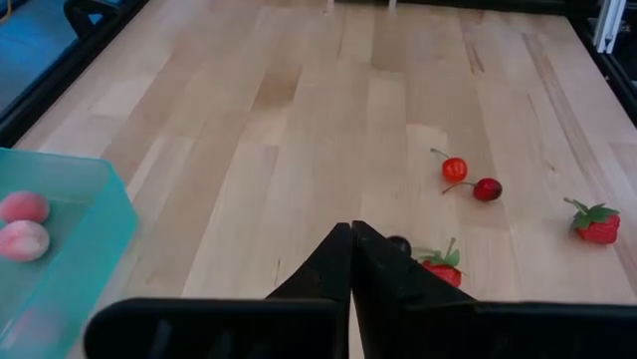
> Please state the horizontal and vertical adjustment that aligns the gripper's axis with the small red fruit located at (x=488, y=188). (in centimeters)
Move 15.2 cm right and 5.6 cm down.
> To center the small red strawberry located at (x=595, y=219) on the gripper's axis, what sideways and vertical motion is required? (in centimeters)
It's 23.4 cm right and 7.2 cm down.
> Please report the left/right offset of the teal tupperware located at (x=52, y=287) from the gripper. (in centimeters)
From here, 18.6 cm left.
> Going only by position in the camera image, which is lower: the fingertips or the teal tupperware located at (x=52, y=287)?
The teal tupperware located at (x=52, y=287) is lower in the camera image.
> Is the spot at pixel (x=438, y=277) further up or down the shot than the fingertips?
In the shot, the spot at pixel (x=438, y=277) appears further down.
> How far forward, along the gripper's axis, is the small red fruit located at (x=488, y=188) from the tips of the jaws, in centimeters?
Approx. 19.6 cm.
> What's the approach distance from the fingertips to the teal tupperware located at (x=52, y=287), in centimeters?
About 7.5 cm, forward only.
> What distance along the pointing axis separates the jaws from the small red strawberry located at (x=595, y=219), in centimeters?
16.1 cm ahead.
